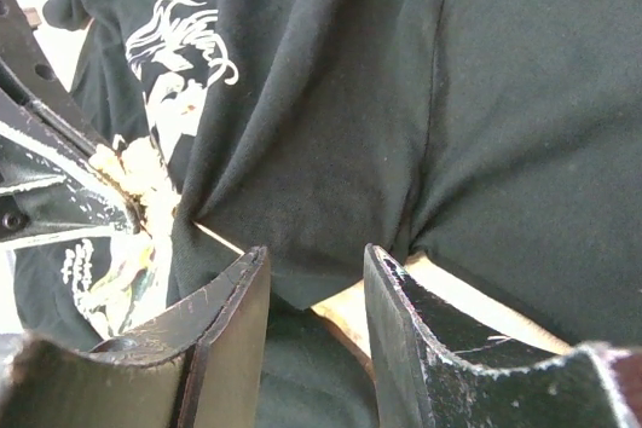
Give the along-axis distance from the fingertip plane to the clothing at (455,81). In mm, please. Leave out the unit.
71
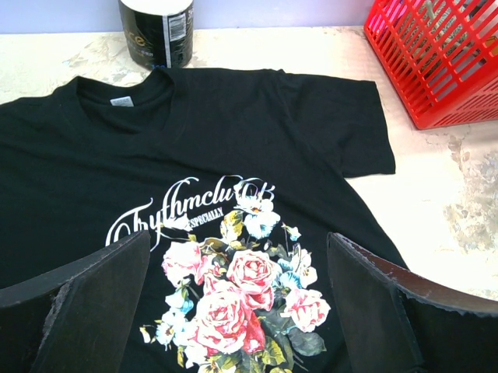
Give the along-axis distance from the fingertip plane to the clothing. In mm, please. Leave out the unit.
226
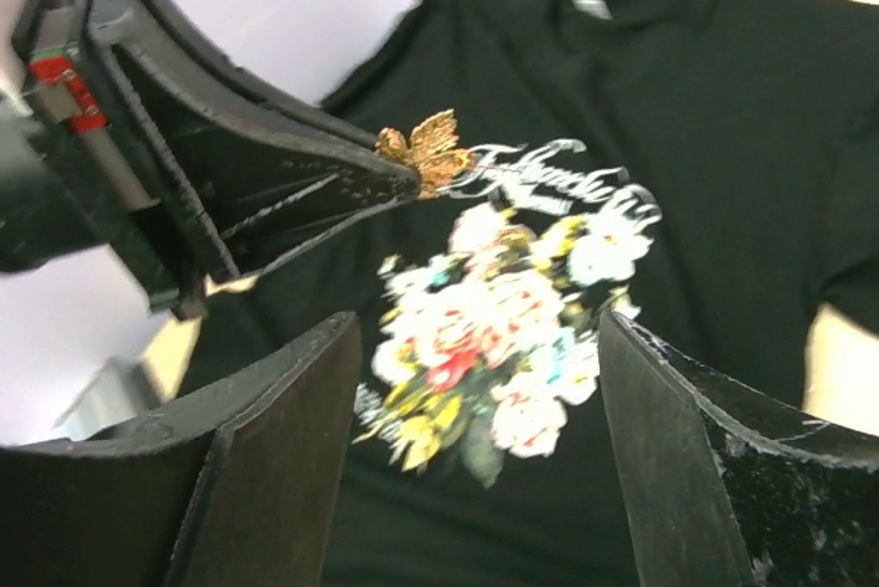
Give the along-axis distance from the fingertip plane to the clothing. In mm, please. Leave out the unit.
238
